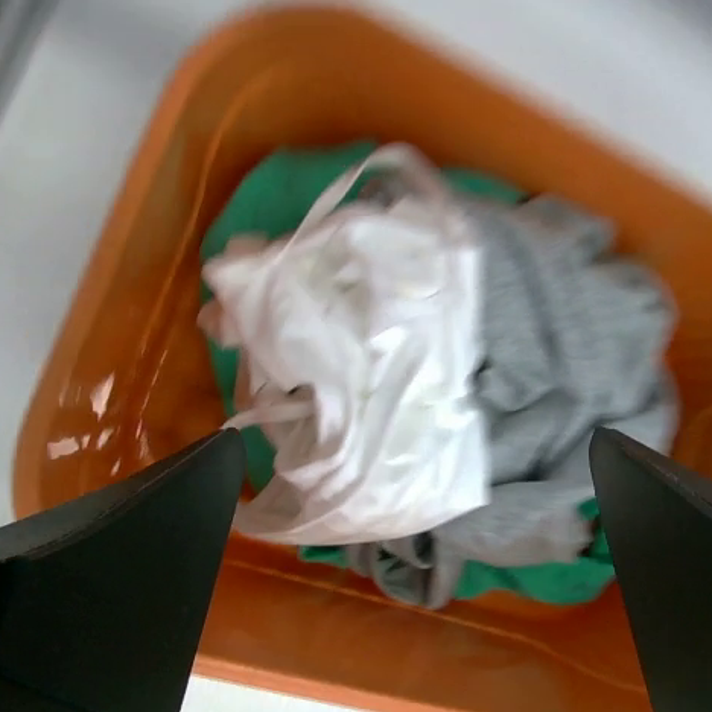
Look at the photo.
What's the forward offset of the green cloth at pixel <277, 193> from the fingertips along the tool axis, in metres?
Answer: About 0.198 metres.
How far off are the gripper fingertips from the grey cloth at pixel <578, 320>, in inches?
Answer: Around 6.8 inches to the grey cloth at pixel <578, 320>.
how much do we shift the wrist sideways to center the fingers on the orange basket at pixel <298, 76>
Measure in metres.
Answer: It's 0.056 metres left.
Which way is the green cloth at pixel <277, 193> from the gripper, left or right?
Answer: Hmm, left.
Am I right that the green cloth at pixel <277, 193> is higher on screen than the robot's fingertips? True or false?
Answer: True.
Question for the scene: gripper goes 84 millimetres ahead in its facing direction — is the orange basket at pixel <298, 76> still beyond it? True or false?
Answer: True.
